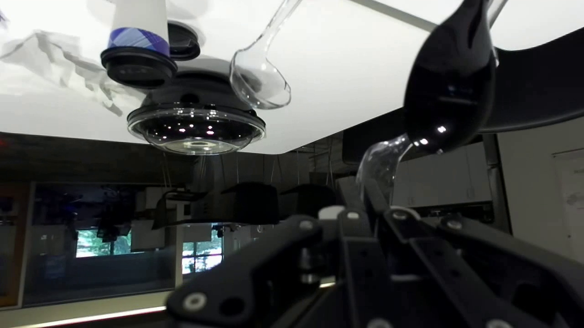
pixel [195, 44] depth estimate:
0.515 metres
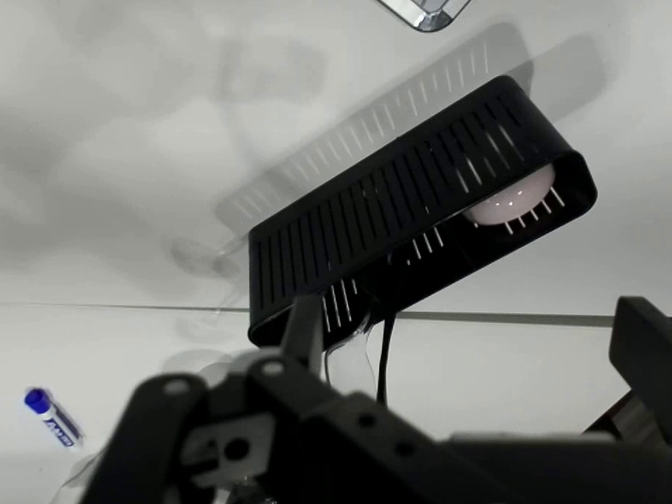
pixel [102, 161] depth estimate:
0.407 metres
